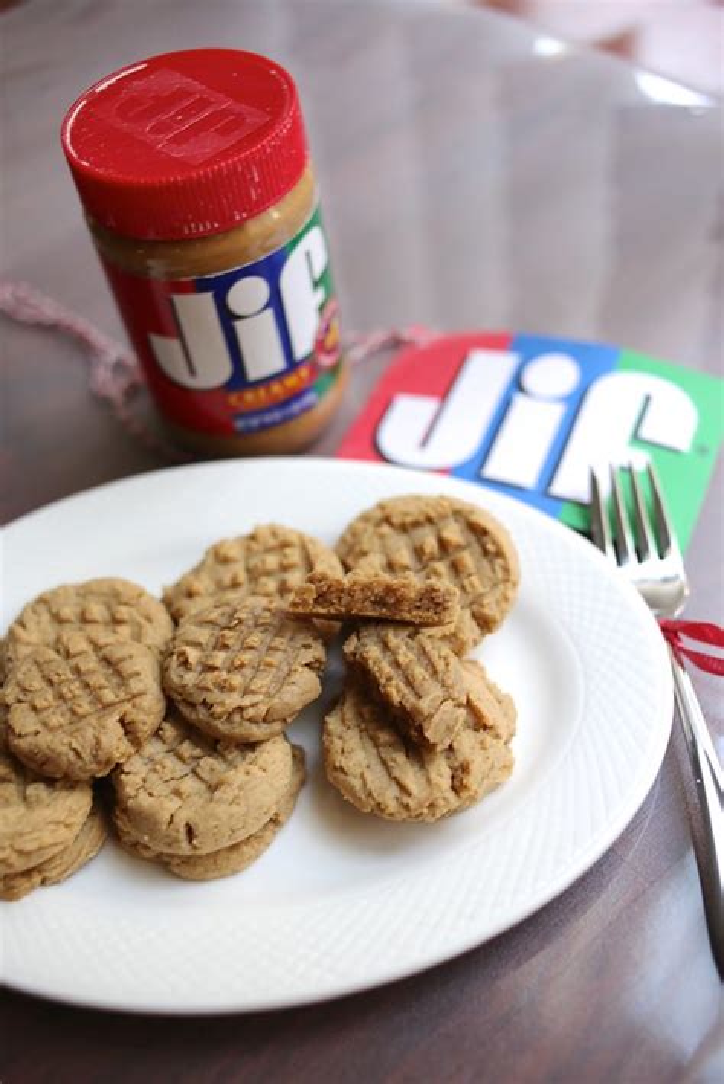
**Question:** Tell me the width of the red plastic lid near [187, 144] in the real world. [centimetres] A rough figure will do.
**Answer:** 7

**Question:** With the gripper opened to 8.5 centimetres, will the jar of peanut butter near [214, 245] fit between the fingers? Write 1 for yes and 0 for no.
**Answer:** 1

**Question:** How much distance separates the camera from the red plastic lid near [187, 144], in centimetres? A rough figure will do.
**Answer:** 47

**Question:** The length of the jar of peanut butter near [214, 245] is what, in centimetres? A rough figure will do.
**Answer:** 13

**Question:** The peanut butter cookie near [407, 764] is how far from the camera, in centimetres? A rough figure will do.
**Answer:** 44

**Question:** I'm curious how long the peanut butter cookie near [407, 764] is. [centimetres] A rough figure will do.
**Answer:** 5

